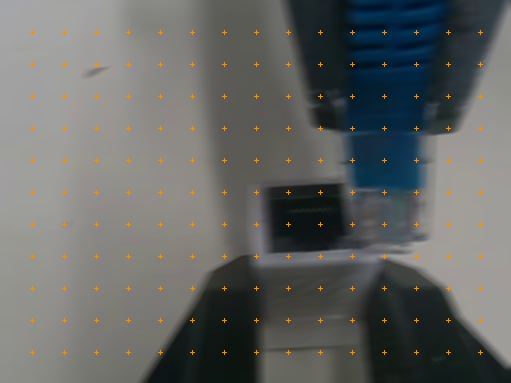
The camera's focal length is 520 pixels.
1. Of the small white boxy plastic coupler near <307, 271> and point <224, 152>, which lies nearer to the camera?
the small white boxy plastic coupler near <307, 271>
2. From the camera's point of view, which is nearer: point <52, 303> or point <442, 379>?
point <442, 379>
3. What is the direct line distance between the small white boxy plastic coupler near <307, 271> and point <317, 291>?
about 0.006 meters
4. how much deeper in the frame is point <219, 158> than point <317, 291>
about 0.040 meters
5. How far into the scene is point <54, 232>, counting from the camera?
about 0.118 meters
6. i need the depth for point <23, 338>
about 0.105 meters
